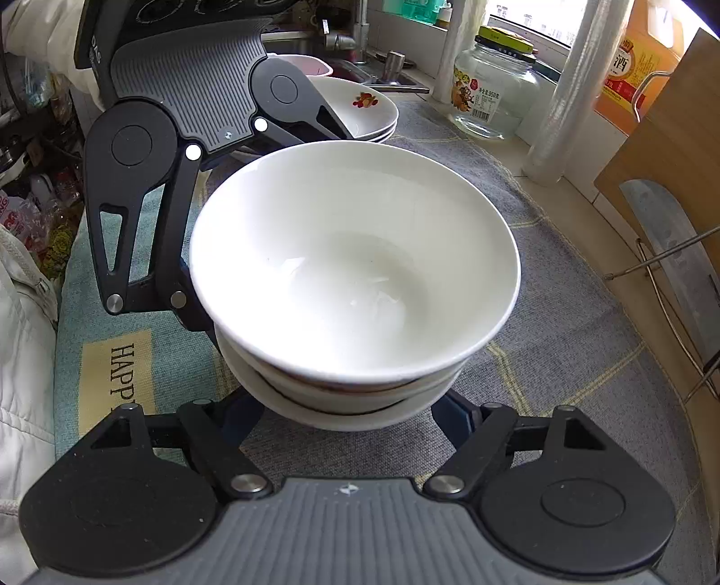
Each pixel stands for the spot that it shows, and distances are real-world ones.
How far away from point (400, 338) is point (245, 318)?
59mm

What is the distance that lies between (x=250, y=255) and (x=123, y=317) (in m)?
0.125

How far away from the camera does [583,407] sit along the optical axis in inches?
6.91

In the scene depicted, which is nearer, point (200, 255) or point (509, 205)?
point (200, 255)

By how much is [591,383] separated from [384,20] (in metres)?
0.852

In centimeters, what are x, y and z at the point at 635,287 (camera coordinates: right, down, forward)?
(29.3, -2.1, 24.8)

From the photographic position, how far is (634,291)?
244 millimetres

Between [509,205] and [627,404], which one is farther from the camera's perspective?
[509,205]

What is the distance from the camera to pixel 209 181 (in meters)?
0.258

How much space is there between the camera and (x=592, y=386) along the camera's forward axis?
0.184 meters

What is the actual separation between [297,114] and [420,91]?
411 mm

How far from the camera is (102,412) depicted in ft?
0.478

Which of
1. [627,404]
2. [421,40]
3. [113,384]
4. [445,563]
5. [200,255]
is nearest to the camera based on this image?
[445,563]

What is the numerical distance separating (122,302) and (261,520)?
0.337 feet

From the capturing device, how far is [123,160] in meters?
0.099

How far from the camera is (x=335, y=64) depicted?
538 millimetres

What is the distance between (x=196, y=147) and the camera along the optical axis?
0.121 m

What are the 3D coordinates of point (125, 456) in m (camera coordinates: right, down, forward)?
(-0.048, 0.032, 0.056)

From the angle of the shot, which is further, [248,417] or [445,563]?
[248,417]

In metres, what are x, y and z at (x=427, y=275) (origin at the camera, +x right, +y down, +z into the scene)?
(0.033, -0.014, 0.137)

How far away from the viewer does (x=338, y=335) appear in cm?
13.1

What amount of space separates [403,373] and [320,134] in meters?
0.149

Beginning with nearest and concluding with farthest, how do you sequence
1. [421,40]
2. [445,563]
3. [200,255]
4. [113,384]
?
[445,563] < [200,255] < [113,384] < [421,40]
